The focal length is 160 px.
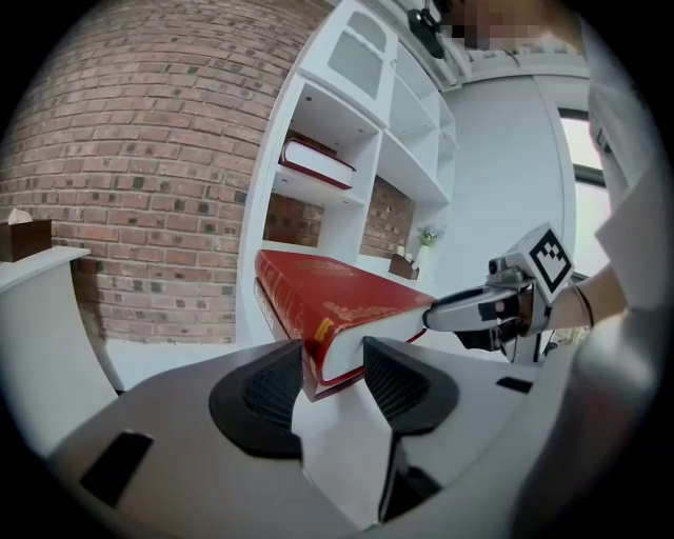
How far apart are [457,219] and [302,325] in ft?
3.450

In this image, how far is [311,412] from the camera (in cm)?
25.0

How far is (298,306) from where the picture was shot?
127mm

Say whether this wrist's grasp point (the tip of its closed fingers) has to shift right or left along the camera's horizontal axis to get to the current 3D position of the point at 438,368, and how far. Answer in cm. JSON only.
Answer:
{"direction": "right", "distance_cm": 3.9}

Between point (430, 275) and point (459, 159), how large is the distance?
2.553ft

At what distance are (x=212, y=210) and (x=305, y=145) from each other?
1.324ft

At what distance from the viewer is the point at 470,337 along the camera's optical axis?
0.140 metres

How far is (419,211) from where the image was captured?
96.7 centimetres

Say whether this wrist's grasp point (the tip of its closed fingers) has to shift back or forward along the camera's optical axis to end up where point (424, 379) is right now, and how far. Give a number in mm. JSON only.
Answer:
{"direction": "back", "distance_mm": 55}

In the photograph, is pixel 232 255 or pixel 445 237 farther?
pixel 445 237

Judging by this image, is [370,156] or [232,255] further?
[232,255]

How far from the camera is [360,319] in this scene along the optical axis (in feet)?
0.369

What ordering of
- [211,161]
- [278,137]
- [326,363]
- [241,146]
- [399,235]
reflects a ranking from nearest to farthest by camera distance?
[326,363], [278,137], [211,161], [241,146], [399,235]

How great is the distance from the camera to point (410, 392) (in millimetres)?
62

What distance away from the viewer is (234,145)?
417 millimetres

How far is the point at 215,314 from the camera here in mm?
528

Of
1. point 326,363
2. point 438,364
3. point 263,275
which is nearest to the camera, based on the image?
point 438,364

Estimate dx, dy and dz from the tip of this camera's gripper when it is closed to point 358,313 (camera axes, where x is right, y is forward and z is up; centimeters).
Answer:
(1.0, 0.9, 1.7)

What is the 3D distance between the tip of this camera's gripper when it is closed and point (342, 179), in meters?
0.341

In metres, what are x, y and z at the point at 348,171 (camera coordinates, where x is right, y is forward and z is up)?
(0.029, 0.340, 0.224)

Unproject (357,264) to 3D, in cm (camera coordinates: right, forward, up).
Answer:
(11.0, 79.0, 0.6)

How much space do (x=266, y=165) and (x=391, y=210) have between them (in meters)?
0.850

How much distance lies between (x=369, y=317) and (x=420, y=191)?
0.930 meters

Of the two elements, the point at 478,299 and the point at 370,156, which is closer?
the point at 478,299

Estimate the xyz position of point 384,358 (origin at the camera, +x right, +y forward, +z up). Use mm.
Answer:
(29, 85, -55)

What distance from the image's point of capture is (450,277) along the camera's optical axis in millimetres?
818

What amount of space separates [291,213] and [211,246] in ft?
1.068
